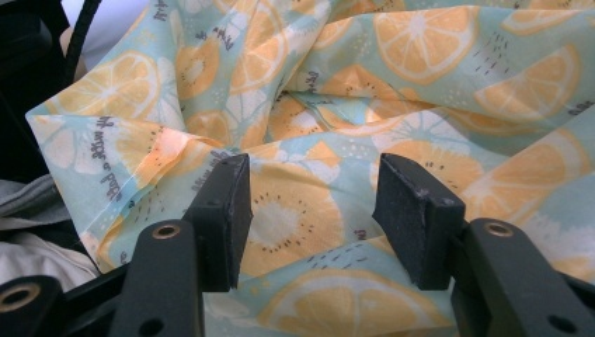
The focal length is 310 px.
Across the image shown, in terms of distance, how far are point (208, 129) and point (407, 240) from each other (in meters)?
0.135

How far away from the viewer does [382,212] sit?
0.107m

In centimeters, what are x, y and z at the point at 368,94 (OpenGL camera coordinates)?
(4.4, 4.5, -18.6)

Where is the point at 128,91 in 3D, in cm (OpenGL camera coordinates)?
(-8.8, 4.0, -15.8)

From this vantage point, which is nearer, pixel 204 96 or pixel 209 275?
pixel 209 275

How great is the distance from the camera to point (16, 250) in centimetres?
21.7

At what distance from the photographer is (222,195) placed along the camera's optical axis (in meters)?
0.077

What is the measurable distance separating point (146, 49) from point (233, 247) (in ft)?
0.463

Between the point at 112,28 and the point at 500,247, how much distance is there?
1.330ft

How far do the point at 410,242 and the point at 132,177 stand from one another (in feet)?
0.372

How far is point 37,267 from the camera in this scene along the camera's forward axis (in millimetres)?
214

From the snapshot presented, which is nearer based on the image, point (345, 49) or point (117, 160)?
point (117, 160)

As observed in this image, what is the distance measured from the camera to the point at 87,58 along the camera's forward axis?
0.320 metres

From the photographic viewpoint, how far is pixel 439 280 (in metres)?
0.081

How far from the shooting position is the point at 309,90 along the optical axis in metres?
0.199

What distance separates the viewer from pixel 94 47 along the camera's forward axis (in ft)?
1.076

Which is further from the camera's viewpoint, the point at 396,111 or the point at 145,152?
the point at 396,111

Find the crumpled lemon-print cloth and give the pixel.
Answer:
(421, 90)
